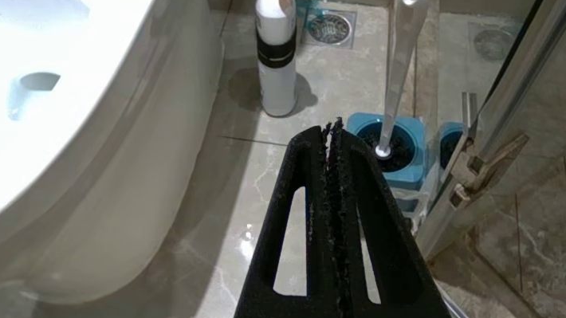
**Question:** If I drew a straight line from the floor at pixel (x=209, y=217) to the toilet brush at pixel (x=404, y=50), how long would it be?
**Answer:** 44 cm.

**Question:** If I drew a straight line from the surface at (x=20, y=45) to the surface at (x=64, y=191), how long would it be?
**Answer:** 31 cm.

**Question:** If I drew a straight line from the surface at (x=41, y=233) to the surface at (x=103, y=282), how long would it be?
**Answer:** 29 cm.

